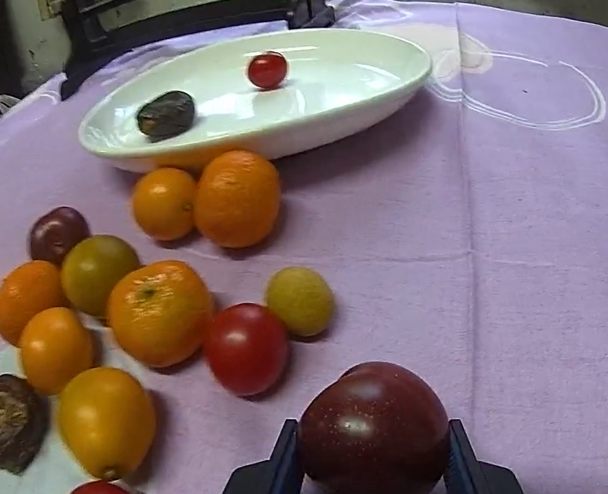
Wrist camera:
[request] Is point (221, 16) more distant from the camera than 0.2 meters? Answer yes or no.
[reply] Yes
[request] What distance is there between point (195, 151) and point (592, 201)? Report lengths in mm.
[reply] 203 millimeters
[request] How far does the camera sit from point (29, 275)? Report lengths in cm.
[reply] 17.1 centimeters
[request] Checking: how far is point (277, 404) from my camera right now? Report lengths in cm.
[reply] 14.2 centimeters
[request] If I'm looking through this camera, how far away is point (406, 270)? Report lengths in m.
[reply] 0.177 meters
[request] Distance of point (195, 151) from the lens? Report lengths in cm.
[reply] 19.9 centimeters
